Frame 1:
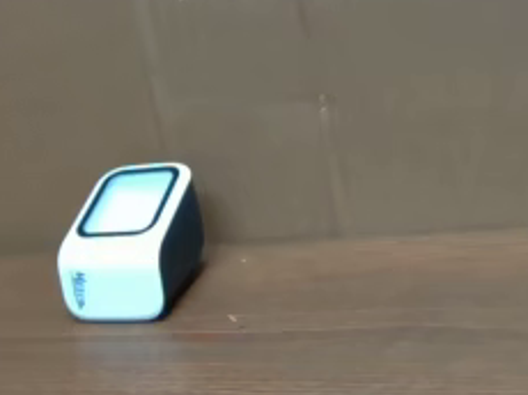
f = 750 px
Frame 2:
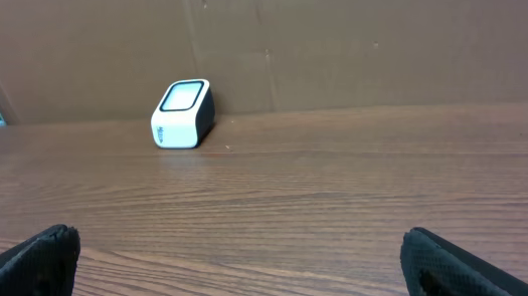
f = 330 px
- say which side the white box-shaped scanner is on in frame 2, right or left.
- left
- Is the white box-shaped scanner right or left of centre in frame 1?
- left
